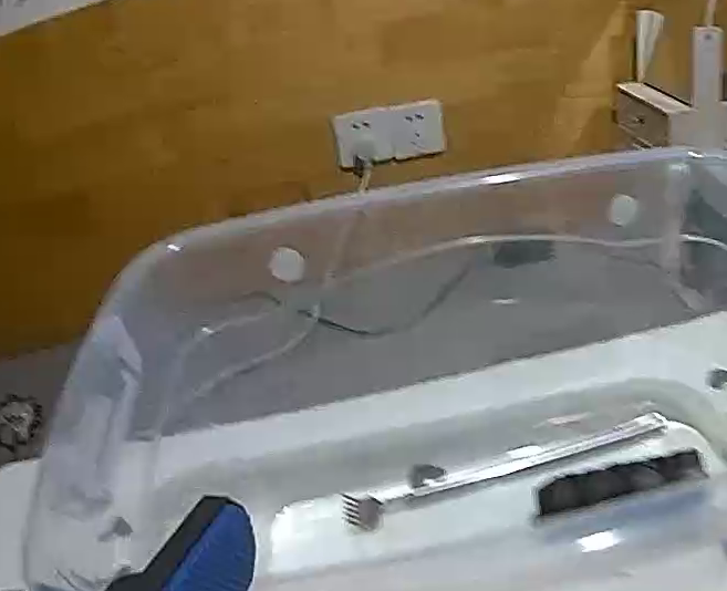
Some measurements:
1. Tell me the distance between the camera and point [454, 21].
981 mm
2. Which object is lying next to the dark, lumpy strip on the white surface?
A thin silver rod with a forked, claw-like end is lying next to it.
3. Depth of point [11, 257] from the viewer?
1091 mm
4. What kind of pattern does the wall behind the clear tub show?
Wood grain
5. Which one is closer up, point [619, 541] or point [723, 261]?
point [619, 541]
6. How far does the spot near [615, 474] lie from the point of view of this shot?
396 mm
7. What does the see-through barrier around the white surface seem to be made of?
Clear plastic
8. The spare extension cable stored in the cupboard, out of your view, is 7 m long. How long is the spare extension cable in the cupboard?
The spare extension cable is 7 m long.
